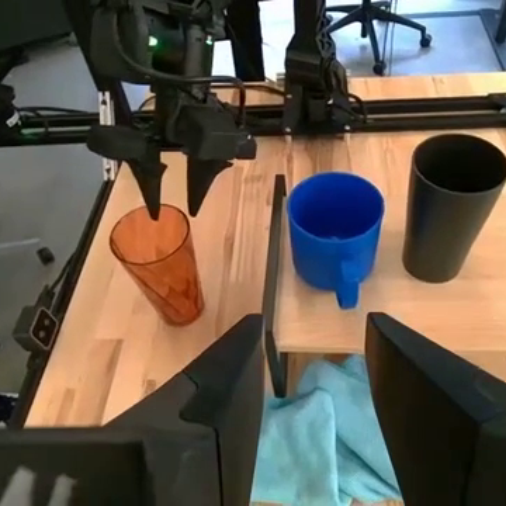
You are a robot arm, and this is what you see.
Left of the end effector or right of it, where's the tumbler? Left.
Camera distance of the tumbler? 49.7 centimeters.
